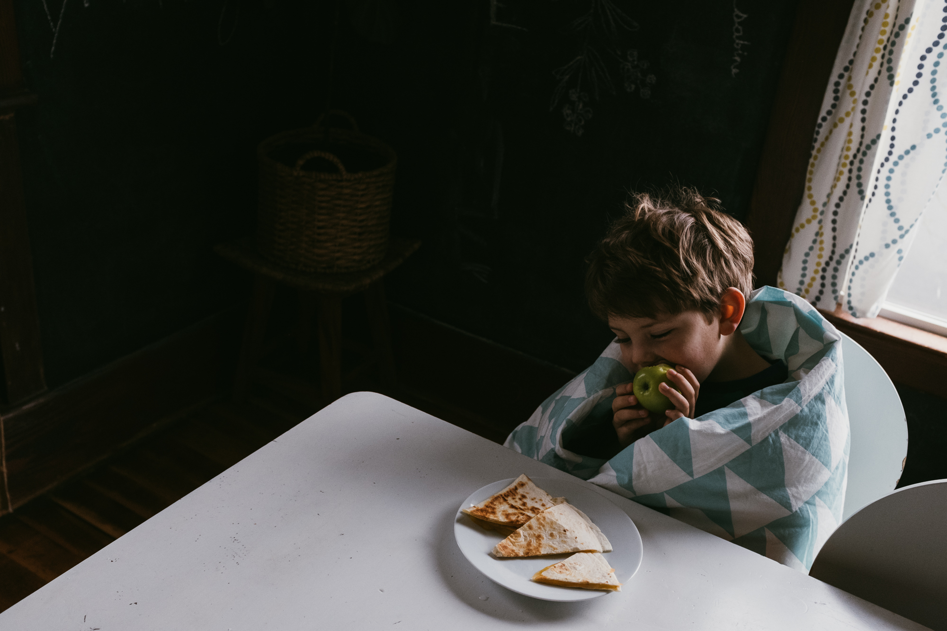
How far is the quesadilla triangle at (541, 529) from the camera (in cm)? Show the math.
Opposite edges: (492, 550), (600, 543)
Physical span ≈ 12.7 cm
Span in the image = √((600 − 492)² + (550 − 543)²) = 108 px
Focal length ≈ 730 px
Distance = focal length × physical span / span in the image = 730 × 12.7 / 108 = 85.8 cm
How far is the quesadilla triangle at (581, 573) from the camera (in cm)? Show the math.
Opposite edges: (531, 578), (620, 584)
Physical span ≈ 9.8 cm
Span in the image = √((620 − 531)² + (584 − 578)²) = 89 px
Distance = focal length × physical span / span in the image = 730 × 9.8 / 89 = 80.4 cm
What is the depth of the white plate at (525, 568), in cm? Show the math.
Opposite edges: (455, 539), (641, 539)
Physical span ≈ 21.8 cm
Span in the image = 641 − 455 = 186 px
Distance = focal length × physical span / span in the image = 730 × 21.8 / 186 = 85.6 cm
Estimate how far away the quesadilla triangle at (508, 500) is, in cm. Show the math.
Opposite edges: (462, 511), (564, 501)
Physical span ≈ 12.7 cm
Span in the image = √((564 − 462)² + (511 − 501)²) = 102 px
Distance = focal length × physical span / span in the image = 730 × 12.7 / 102 = 90.9 cm
